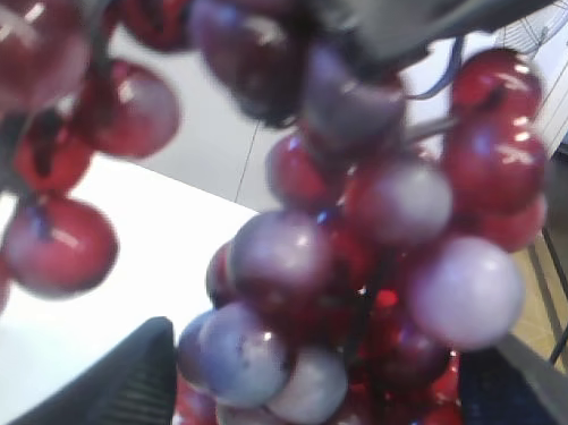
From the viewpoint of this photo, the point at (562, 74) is 224.3 centimetres away.
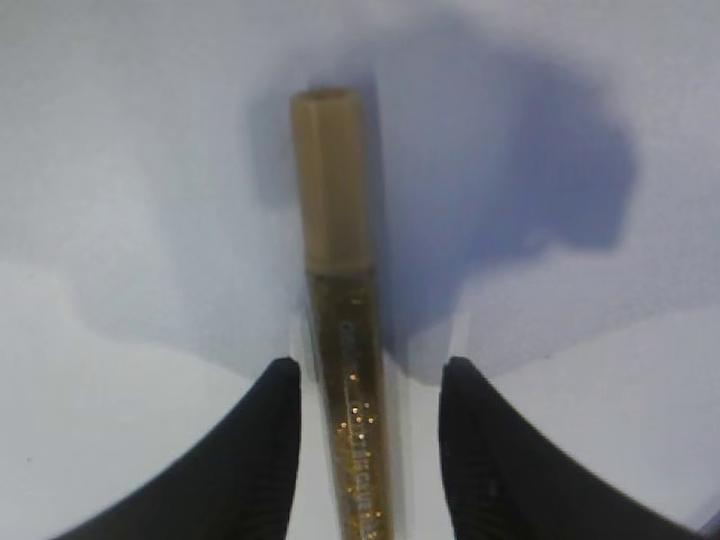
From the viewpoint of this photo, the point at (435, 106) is 10.1 centimetres away.
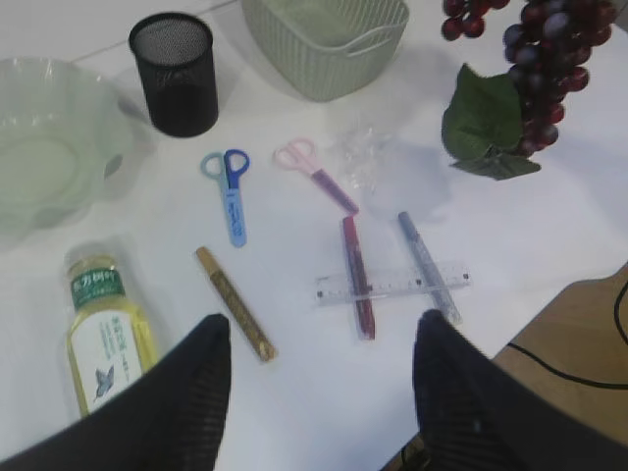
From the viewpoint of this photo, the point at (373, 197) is 53.8 centimetres away.
